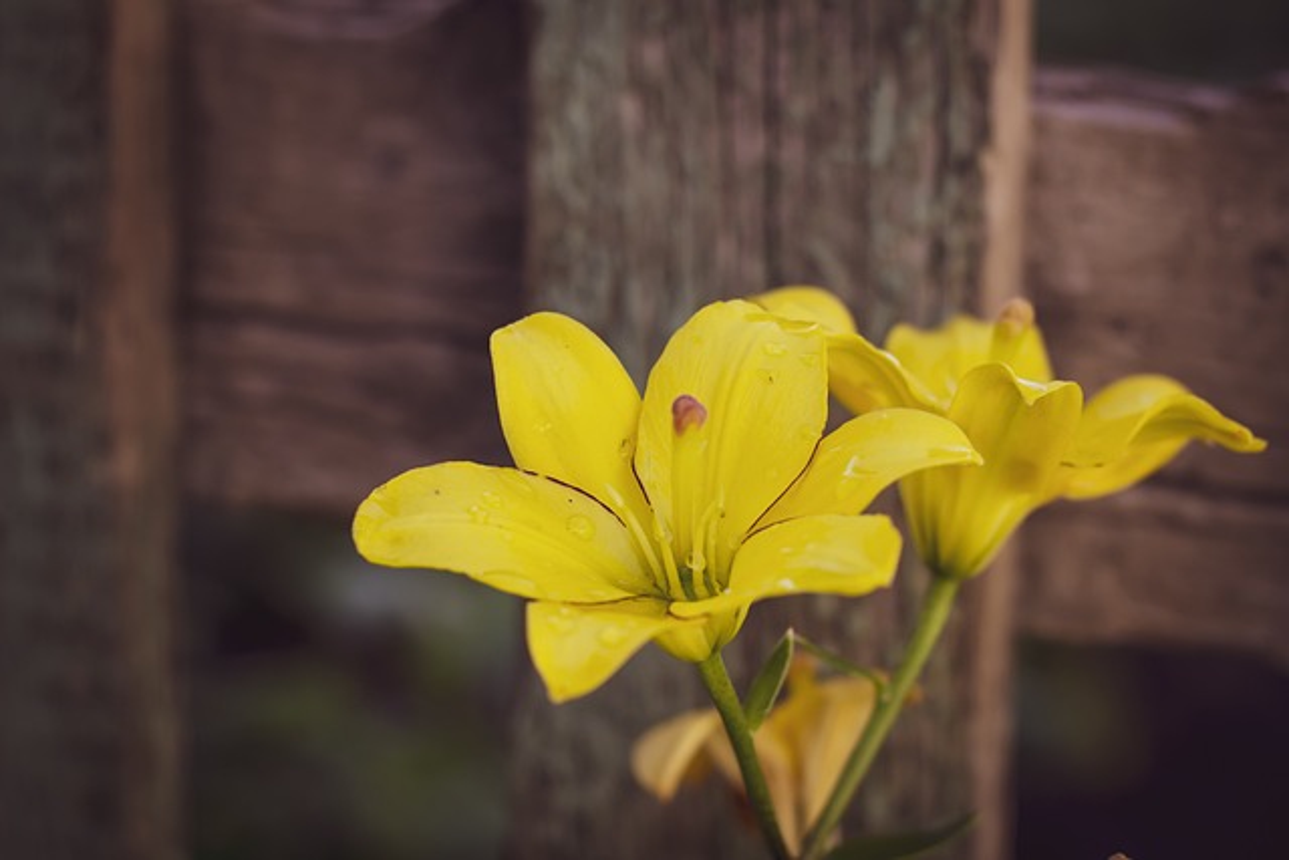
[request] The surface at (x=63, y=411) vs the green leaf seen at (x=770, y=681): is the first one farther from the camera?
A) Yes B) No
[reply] A)
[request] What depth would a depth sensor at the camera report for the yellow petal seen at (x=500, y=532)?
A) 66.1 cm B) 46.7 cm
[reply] B)
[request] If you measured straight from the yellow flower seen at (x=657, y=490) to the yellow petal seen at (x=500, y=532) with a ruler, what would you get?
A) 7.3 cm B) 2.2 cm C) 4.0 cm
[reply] C)
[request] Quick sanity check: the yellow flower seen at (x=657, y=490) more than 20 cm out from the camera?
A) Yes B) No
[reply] A)
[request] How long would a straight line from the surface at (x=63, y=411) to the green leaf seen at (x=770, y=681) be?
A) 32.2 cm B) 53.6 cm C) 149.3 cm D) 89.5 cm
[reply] A)
